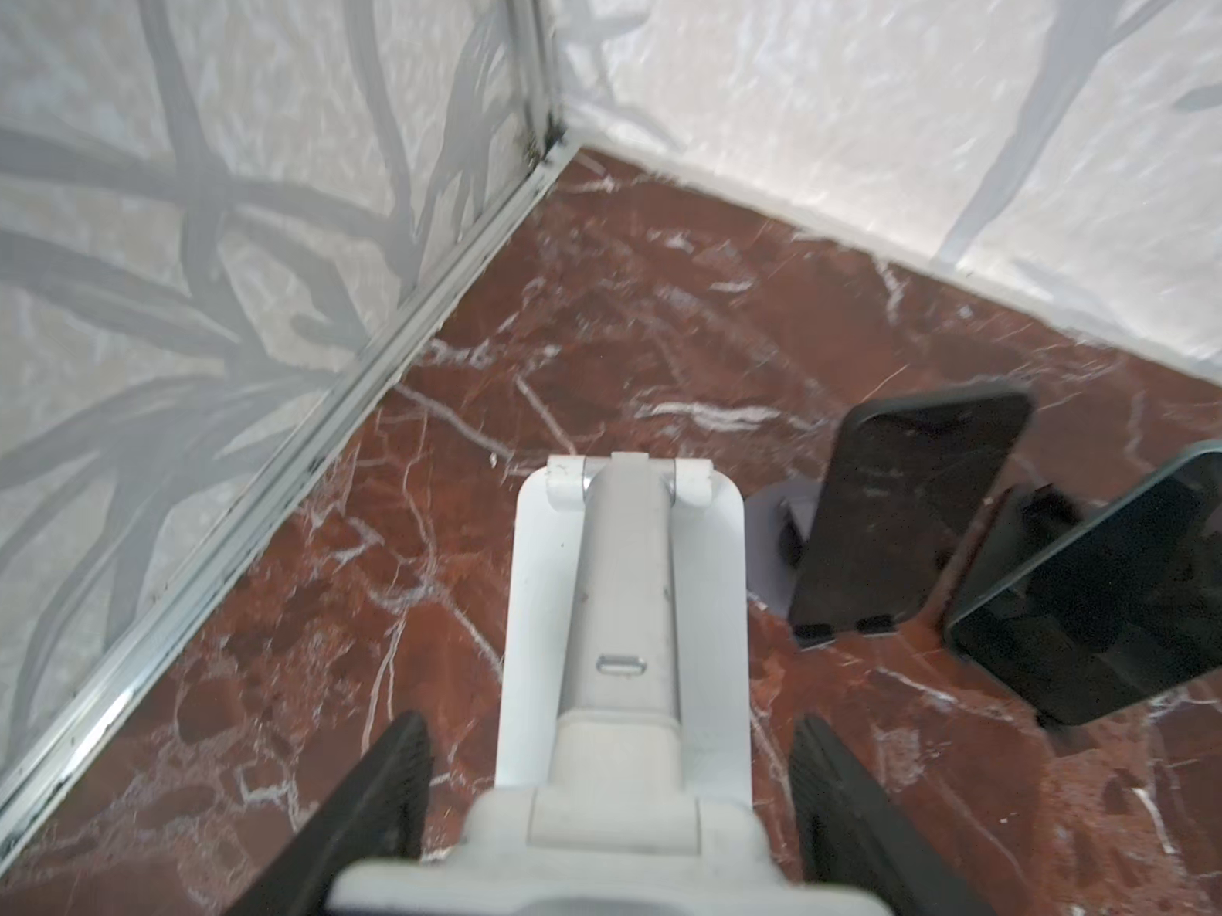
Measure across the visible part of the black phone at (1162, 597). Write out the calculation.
Real span ≈ 8.2 cm
Opposite edges: (1120, 500), (1197, 676)
Span in the image = √((1197 − 1120)² + (676 − 500)²) = 192 px
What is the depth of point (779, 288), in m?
0.410
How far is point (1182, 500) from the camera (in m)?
0.199
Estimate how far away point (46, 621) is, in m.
0.316
